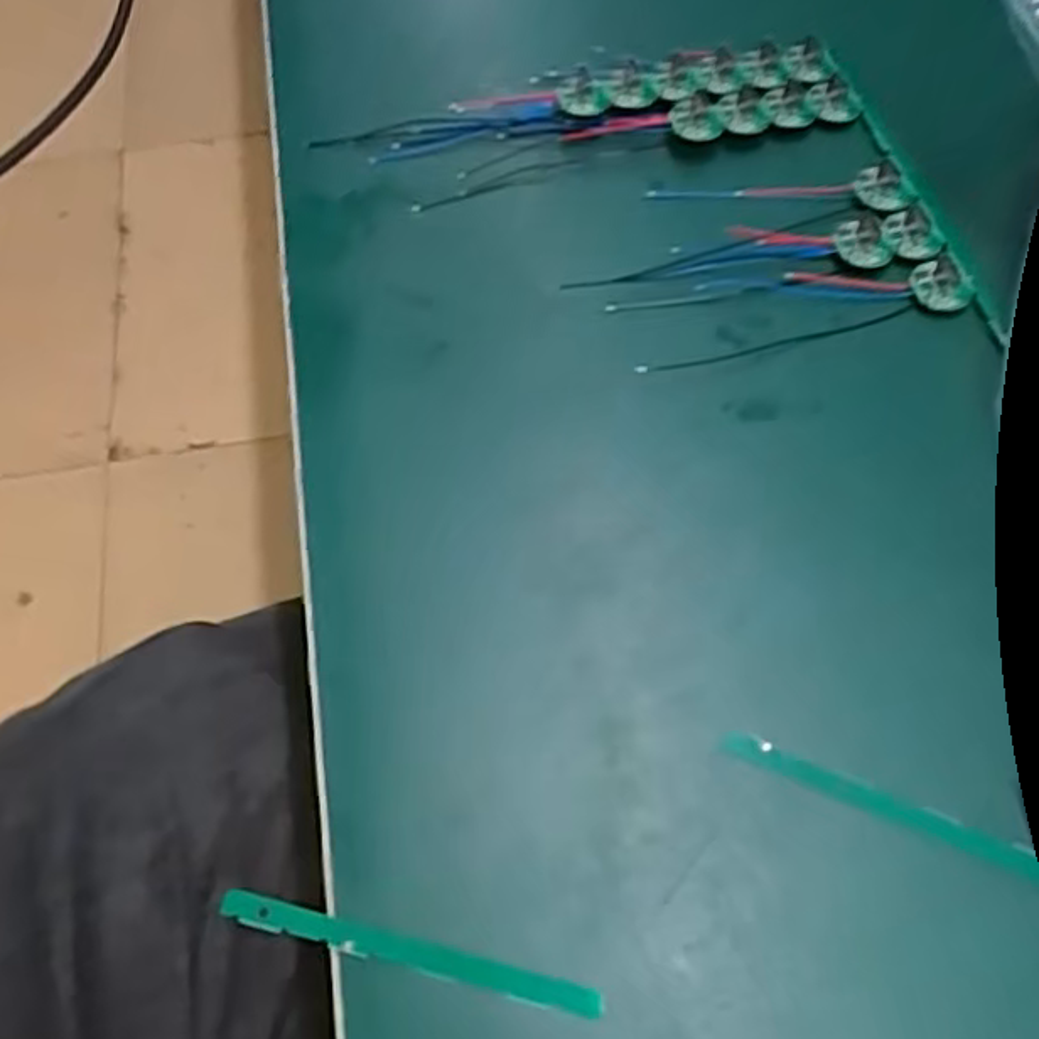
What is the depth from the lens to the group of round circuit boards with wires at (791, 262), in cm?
26.9
